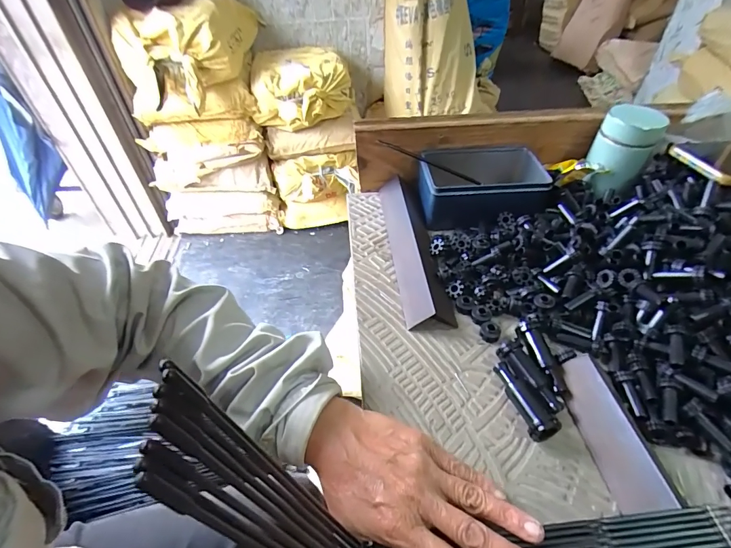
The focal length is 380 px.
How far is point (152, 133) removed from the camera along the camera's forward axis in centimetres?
155.8

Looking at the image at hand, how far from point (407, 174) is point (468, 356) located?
28.8cm

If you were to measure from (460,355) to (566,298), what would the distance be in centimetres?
12.1

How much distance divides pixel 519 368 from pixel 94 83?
5.521 feet

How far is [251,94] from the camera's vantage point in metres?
1.539

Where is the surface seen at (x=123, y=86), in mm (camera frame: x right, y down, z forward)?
(-919, -713, 1459)

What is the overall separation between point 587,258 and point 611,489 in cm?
21.1

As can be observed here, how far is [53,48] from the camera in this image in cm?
129.1

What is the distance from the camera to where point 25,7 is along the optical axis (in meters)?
1.201

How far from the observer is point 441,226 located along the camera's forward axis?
482mm

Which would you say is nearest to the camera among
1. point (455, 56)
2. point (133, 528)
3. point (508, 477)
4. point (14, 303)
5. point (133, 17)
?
point (14, 303)

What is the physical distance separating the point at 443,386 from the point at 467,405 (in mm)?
26

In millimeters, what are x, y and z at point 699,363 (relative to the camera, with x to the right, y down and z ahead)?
(267, 72, 307)

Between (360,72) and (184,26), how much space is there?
2.929ft

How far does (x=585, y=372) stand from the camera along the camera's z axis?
12.64 inches

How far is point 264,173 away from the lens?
5.471ft

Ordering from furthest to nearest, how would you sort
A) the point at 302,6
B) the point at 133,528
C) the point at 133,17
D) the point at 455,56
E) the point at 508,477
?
the point at 302,6 > the point at 455,56 > the point at 133,17 > the point at 133,528 > the point at 508,477

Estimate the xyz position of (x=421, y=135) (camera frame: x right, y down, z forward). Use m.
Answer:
(0.072, -0.179, 0.497)

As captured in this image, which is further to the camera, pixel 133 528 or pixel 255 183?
pixel 255 183

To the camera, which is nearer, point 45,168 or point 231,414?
point 231,414

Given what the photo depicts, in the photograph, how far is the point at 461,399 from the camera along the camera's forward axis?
326 millimetres

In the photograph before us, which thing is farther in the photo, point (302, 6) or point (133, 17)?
point (302, 6)

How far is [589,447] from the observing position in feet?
0.972
